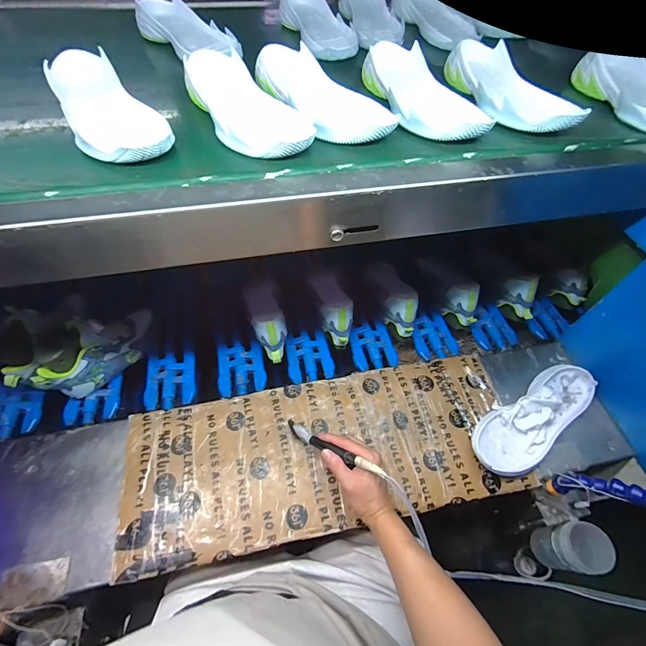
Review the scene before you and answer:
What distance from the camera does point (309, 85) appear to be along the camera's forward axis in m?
0.463

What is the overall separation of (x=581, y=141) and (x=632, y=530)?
144.4 cm

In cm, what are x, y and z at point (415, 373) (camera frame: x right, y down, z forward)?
(18.0, 9.8, 67.4)

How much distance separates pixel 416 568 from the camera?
0.420 meters

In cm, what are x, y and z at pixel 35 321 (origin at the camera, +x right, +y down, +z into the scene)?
(-51.9, -0.3, 62.3)

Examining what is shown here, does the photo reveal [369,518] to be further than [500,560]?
No

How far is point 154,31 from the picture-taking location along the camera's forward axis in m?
0.567

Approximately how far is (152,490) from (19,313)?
0.399m

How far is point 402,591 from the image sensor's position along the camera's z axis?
0.417m

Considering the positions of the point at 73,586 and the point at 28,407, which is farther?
the point at 28,407

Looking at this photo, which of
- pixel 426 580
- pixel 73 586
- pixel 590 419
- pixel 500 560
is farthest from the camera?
pixel 500 560

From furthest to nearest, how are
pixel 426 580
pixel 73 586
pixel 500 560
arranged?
pixel 500 560 > pixel 73 586 > pixel 426 580

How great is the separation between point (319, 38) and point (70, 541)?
89.7cm

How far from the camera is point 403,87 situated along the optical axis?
0.470m

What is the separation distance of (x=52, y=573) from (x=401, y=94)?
0.813 metres

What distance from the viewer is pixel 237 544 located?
505 millimetres

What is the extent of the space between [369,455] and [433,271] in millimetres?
536

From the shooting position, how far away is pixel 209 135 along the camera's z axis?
1.408 feet

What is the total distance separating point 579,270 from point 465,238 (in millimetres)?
244

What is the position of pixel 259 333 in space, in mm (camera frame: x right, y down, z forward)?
(-124, 21, 671)

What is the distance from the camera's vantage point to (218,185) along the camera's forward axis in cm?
37.3

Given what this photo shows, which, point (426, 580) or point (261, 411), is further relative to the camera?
point (261, 411)

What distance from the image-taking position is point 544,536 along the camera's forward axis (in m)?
0.626
